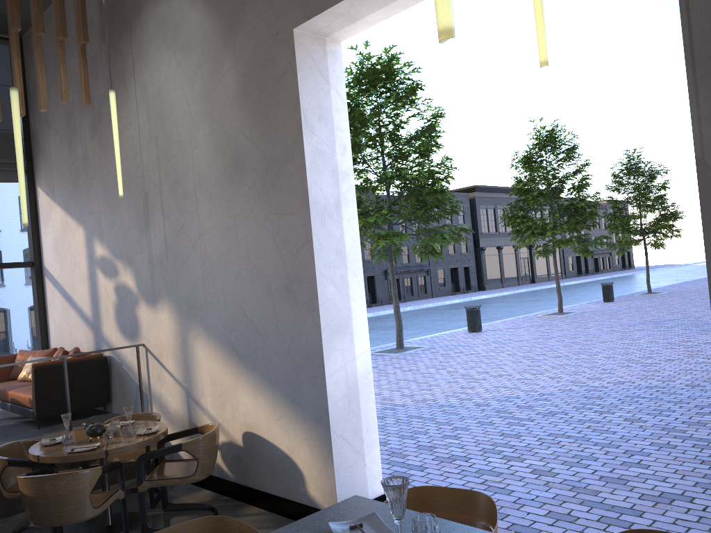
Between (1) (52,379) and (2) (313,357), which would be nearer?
(2) (313,357)

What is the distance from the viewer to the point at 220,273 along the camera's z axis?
18.3 feet

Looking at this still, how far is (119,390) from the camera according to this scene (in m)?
7.31

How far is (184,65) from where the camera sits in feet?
19.1

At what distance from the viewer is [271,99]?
16.0 ft

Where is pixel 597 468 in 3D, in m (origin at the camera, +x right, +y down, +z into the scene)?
(2.22, 1.85, 5.66)

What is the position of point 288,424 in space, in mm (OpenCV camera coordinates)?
(-541, 1275, 4971)

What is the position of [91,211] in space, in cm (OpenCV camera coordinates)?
(-327, -68, 762)

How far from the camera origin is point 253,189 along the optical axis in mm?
5133

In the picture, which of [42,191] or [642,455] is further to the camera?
[42,191]

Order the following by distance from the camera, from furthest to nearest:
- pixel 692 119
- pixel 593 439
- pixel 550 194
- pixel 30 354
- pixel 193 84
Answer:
1. pixel 550 194
2. pixel 30 354
3. pixel 593 439
4. pixel 193 84
5. pixel 692 119

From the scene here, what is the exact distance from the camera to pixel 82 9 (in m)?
6.86

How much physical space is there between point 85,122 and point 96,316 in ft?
7.91

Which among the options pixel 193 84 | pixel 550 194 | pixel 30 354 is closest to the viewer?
pixel 193 84

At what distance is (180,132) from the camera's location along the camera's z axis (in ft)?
19.5

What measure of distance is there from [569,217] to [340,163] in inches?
698

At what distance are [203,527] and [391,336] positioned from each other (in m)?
18.3

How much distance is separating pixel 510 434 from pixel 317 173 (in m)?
4.06

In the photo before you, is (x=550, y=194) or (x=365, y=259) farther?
(x=365, y=259)

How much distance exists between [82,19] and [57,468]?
189 inches

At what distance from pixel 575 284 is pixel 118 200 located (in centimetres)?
4201

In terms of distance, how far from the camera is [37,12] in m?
6.53

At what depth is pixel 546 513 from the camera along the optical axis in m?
4.75
